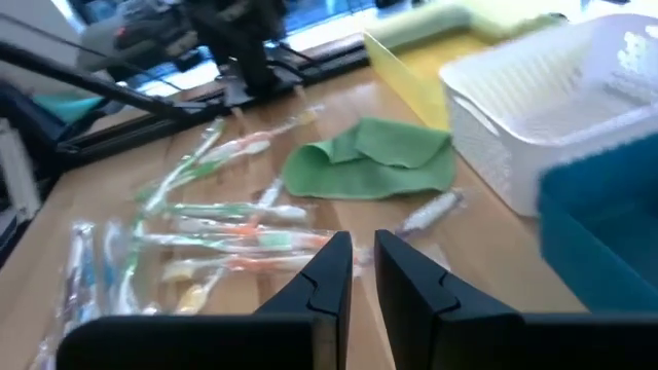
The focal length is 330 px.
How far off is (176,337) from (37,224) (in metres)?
0.560

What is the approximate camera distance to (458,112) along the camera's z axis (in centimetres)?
29.8

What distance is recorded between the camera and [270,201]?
0.355 metres

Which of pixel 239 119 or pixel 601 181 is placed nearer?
pixel 601 181

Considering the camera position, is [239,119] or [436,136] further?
[239,119]

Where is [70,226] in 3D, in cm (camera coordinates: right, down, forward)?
(-33.6, 5.2, 41.8)

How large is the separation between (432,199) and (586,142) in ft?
0.421

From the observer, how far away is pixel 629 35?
31.0 cm

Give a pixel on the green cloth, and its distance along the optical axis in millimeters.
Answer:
[370,158], 363 millimeters

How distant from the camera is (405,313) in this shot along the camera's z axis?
0.073 metres

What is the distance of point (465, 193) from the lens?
1.003 ft

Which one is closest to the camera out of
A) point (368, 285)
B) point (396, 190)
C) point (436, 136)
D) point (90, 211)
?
point (368, 285)

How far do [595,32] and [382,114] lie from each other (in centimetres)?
23.1

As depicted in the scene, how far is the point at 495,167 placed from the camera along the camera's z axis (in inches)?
10.88

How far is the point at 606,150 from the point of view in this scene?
220 mm

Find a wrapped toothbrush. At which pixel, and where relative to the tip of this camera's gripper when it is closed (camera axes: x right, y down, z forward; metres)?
(427, 215), offset (0.070, 0.008, 0.183)

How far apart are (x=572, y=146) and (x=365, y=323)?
18.3 cm

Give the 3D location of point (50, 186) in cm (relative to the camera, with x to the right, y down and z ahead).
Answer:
(-43.8, 0.2, 50.7)

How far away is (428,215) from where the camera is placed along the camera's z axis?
292 mm
